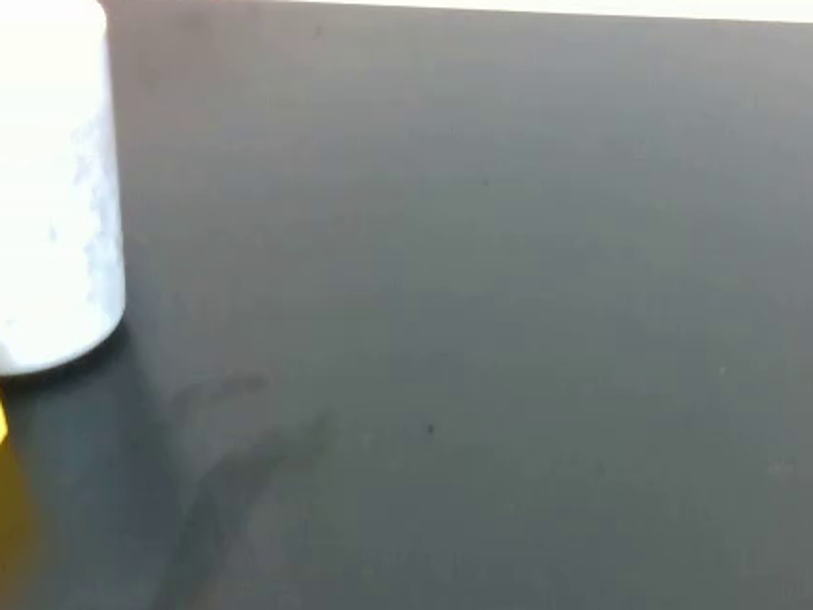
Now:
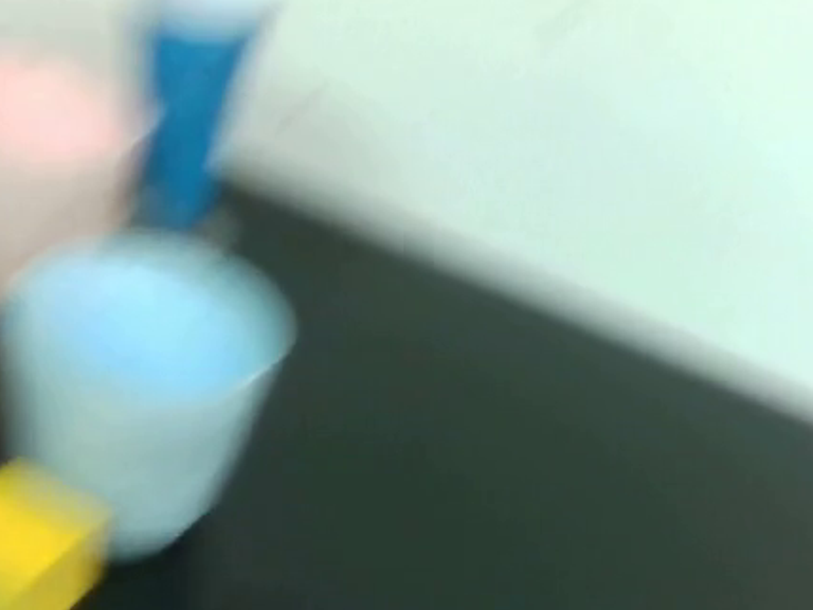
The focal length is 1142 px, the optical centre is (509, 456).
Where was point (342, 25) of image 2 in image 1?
out of view
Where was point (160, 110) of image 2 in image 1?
out of view
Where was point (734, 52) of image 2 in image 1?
out of view
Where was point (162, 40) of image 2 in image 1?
out of view
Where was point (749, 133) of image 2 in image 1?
out of view
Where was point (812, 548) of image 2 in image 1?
out of view
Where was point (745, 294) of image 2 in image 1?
out of view
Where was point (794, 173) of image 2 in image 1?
out of view
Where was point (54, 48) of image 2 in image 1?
out of view
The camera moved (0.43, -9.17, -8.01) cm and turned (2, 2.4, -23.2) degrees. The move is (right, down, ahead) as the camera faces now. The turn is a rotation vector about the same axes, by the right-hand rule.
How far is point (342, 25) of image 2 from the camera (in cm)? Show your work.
Match in image 1: out of view, so can't triangulate
Estimated depth ≈ 55.7 cm
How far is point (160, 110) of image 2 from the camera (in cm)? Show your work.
Match in image 1: out of view, so can't triangulate
Estimated depth ≈ 48.1 cm
